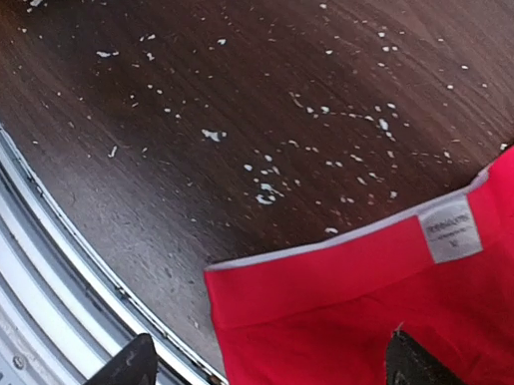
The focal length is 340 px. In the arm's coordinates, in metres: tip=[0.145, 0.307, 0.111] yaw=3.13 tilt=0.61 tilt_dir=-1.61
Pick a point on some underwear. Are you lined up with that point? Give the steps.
Underwear: pixel (474, 269)
Spot straight below the gripper: (269, 302)
Gap right in the image ≈ 0.121 m
Gap up in the image ≈ 0.010 m
Image right, in the arm's axes = (cos(yaw), sin(yaw)) = (cos(3.13), sin(3.13)) = (-1.000, 0.012)
Image up, in the arm's axes = (-sin(yaw), cos(yaw)) = (-0.012, -1.000)
Move = gap right * image right + gap up * image up = 0.121 * (-1.000, 0.012) + 0.010 * (-0.012, -1.000) = (-0.121, -0.009) m
New position = tip + move = (0.145, 0.307) + (-0.121, -0.009) = (0.024, 0.298) m
Distance to move = sqrt((-0.121)^2 + (-0.009)^2) = 0.121 m
Lined up (within 0.02 m)? 0.121 >= 0.02, so no
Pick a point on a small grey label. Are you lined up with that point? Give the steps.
Small grey label: pixel (449, 226)
Spot straight below the gripper: (269, 302)
Gap right in the image ≈ 0.105 m
Gap up in the image ≈ 0.037 m
Image right, in the arm's axes = (cos(yaw), sin(yaw)) = (cos(3.13), sin(3.13)) = (-1.000, 0.012)
Image up, in the arm's axes = (-sin(yaw), cos(yaw)) = (-0.012, -1.000)
Move = gap right * image right + gap up * image up = 0.105 * (-1.000, 0.012) + 0.037 * (-0.012, -1.000) = (-0.105, -0.036) m
New position = tip + move = (0.145, 0.307) + (-0.105, -0.036) = (0.040, 0.271) m
Distance to move = sqrt((-0.105)^2 + (-0.036)^2) = 0.111 m
Lined up (within 0.02 m)? 0.111 >= 0.02, so no
